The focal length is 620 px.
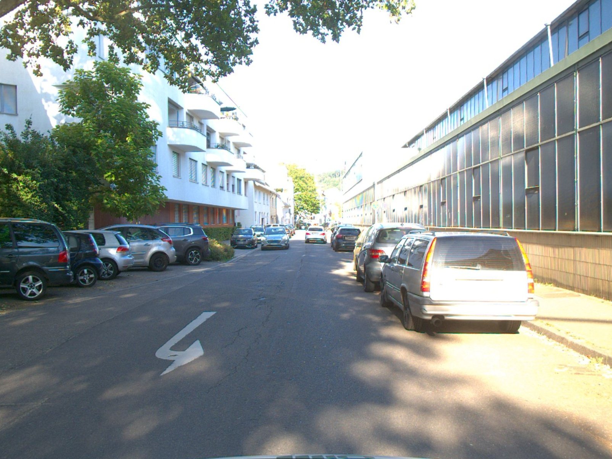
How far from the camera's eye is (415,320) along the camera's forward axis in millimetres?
8974

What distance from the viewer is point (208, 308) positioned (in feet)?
37.1

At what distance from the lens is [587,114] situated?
12.1m

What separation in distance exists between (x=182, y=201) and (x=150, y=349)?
3801cm

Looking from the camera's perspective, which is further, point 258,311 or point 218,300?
point 218,300

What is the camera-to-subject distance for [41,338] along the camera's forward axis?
871 centimetres

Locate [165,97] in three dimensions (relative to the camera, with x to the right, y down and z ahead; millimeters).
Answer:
(-8516, -7623, 37251)

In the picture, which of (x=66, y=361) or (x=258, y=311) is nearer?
(x=66, y=361)

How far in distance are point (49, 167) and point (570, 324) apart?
2204cm

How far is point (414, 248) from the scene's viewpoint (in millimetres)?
9527

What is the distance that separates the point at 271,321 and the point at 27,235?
23.5 ft

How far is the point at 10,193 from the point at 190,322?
16.6 meters

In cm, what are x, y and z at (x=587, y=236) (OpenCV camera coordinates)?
(539, 12, 1195)

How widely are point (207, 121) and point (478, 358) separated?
4422 centimetres

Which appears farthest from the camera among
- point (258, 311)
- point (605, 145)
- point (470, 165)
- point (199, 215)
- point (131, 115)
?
point (199, 215)

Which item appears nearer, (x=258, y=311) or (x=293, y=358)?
(x=293, y=358)

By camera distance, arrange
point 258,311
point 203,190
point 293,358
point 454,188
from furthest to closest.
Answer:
point 203,190 > point 454,188 > point 258,311 > point 293,358

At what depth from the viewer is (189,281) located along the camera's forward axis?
17.6 meters

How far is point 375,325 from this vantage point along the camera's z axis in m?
9.34

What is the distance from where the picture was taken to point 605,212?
37.5 feet

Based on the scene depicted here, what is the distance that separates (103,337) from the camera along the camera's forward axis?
28.2 ft

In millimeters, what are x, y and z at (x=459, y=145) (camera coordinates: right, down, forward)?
(5548, -2906, 22438)

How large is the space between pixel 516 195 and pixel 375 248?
183 inches
